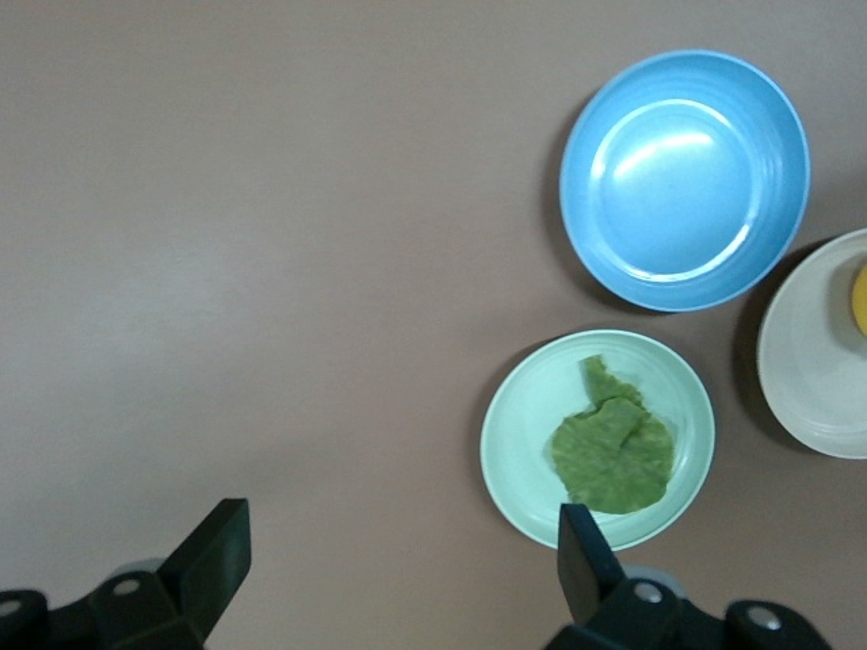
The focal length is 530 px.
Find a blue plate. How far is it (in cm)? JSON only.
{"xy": [684, 172], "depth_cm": 42.6}
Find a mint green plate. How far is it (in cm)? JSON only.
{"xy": [543, 392], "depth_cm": 45.3}
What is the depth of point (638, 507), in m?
0.47
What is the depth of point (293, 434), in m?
0.46
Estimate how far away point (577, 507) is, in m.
0.14
